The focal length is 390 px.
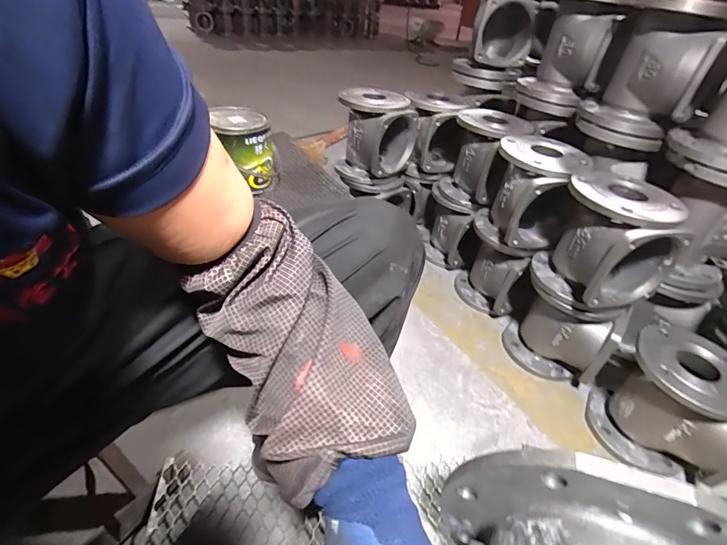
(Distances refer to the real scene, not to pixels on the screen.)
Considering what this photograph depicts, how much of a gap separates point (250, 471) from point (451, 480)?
1.116 feet

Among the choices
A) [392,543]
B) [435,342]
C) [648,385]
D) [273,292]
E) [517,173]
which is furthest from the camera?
[435,342]

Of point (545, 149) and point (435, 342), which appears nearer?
point (545, 149)

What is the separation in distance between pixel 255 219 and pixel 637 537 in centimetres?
42.4

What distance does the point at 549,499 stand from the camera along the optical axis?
377 millimetres

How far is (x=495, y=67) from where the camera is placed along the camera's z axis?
102.9cm

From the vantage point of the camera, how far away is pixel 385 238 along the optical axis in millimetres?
384

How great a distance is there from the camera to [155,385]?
0.38 m

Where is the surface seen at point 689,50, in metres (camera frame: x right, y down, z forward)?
(0.550, -0.375, 0.652)

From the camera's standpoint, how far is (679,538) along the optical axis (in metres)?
0.33

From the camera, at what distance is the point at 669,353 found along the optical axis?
66.0cm

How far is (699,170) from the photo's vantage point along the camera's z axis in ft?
2.17

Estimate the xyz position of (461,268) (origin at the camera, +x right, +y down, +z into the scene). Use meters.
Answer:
(0.275, -0.012, 1.088)

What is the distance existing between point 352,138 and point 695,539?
93.4 centimetres

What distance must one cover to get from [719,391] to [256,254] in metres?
0.71

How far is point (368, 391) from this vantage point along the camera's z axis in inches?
10.82

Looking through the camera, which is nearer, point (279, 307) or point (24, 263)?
point (24, 263)

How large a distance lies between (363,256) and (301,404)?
16.6cm

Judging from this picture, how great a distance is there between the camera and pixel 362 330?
0.31 meters

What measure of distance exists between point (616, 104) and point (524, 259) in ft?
1.19

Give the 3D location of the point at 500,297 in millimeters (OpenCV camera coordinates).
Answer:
(323, 58, 912)

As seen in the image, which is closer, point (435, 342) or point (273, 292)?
point (273, 292)

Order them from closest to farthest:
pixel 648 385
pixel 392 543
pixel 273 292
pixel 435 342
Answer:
1. pixel 392 543
2. pixel 273 292
3. pixel 648 385
4. pixel 435 342
